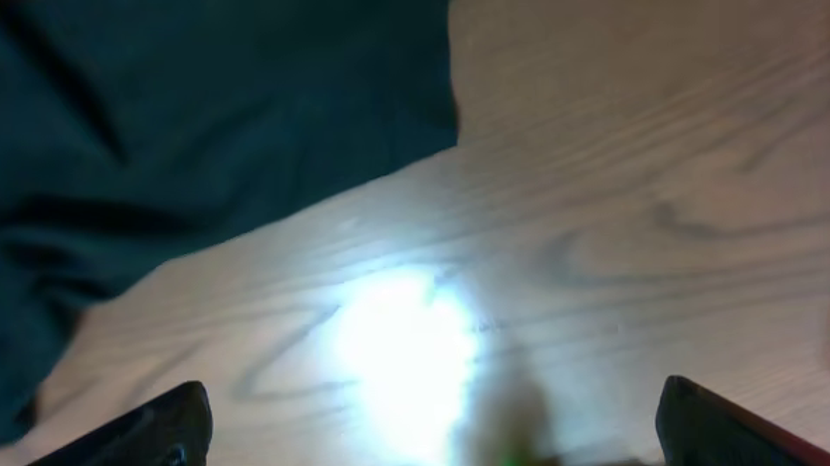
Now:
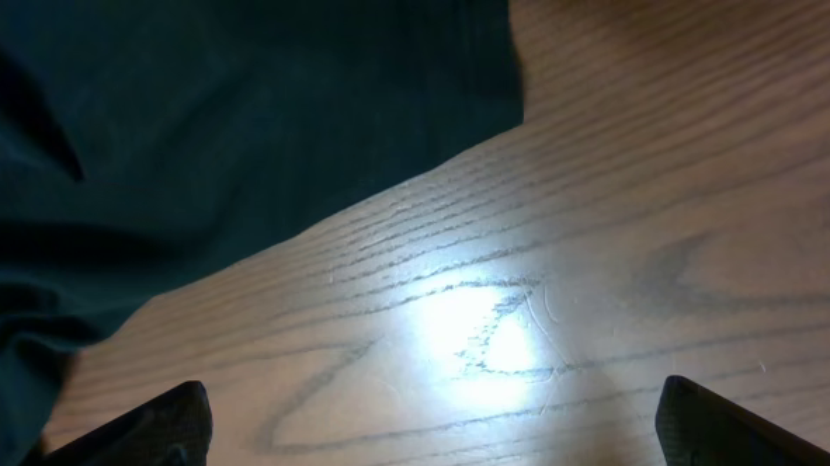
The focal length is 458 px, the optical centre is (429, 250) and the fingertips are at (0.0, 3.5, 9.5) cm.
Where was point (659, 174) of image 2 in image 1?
[546, 188]
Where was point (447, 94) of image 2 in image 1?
[405, 123]
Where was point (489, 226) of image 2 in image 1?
[430, 219]
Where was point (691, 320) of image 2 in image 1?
[569, 293]
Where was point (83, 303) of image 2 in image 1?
[102, 266]
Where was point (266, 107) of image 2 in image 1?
[275, 123]
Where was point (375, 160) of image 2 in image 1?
[350, 166]
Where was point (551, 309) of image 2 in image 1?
[475, 282]
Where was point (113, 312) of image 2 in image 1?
[126, 275]
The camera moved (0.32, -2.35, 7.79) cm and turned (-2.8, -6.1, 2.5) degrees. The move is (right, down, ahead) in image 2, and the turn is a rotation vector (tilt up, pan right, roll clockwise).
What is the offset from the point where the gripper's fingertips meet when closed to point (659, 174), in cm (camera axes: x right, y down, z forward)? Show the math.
Same point in image 1: (546, 188)
Lens distortion: small
Without the rotation = (546, 188) rotated by (2.8, 6.1, -2.5) degrees = (597, 156)
Shift in x = 597 - 659 = -62 px
Pixels from centre = 597 - 429 = 168 px
Depth = (focal length * move right - pixels from centre * move ahead) / shift = (458 * 0.32 - 168 * 7.79) / (-62) = (146.56 - 1308.72) / (-62) = -1162.16 / (-62) = 18.7 cm
Right of the camera = (x - centre x) * depth / focal length = (659 - 429) * 18.7 / 458 = 9.4 cm
Down from the camera = (y - centre y) * depth / focal length = (174 - 250) * 18.7 / 458 = -3.1 cm
From the fingertips = (right, down, depth) - fingertips = (9.4, -3.1, 18.7) - (0.0, 3.5, 9.5) = (9.4, -6.6, 9.2) cm
Between the fingers? no
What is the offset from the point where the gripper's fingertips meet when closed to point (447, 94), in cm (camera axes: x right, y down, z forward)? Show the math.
Same point in image 1: (405, 123)
Lens distortion: small
Without the rotation = (405, 123) rotated by (2.8, 6.1, -2.5) degrees = (448, 99)
Shift in y = 99 - 94 = 5 px, too small to triangulate
Estimated depth: about 18.5 cm
Right of the camera = (x - centre x) * depth / focal length = (447 - 429) * 18.5 / 458 = 0.7 cm
Down from the camera = (y - centre y) * depth / focal length = (94 - 250) * 18.5 / 458 = -6.3 cm
From the fingertips = (right, down, depth) - fingertips = (0.7, -6.3, 18.5) - (0.0, 3.5, 9.5) = (0.7, -9.8, 9.0) cm
Between the fingers? no
